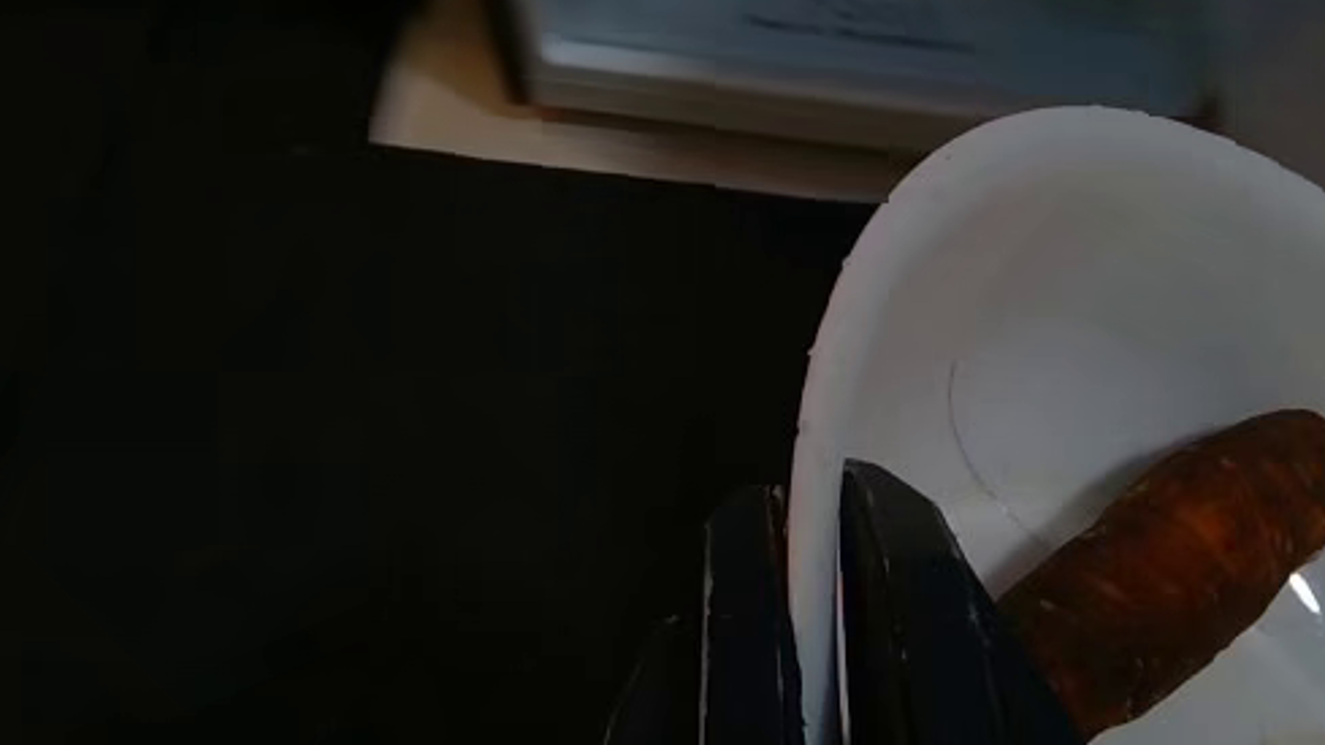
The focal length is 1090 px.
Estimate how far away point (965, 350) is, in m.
0.147
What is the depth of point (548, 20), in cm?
76.3
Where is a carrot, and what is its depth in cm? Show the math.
Pixel: (1177, 551)
Endpoints: (1131, 486), (1250, 627)
Size in the image = sqrt((1250 - 1131)**2 + (627 - 486)**2) = 185 px
Actual size ~ 2.4 cm
Depth = focal length * actual size / size in the image = 1090 * 2.4 / 185 = 14.1 cm
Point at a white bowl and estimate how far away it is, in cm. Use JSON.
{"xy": [1123, 307], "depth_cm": 15.8}
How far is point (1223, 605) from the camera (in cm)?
14.0
